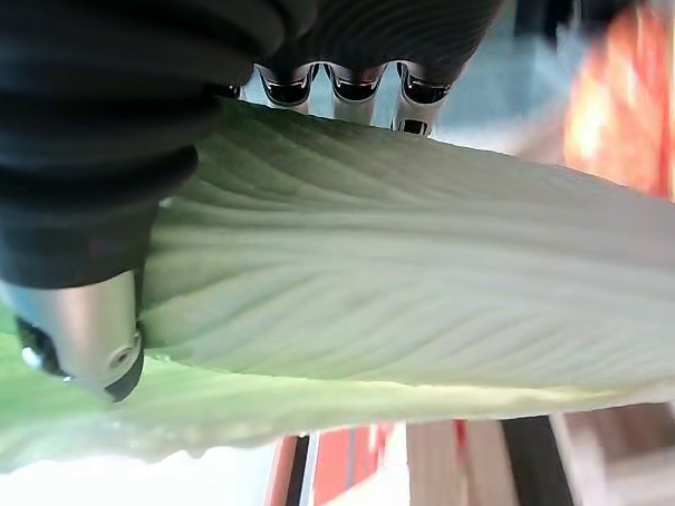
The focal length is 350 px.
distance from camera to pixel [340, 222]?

About 3.8 inches

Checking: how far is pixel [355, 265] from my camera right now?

About 3.8 inches

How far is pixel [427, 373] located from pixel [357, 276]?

About 1.6 inches

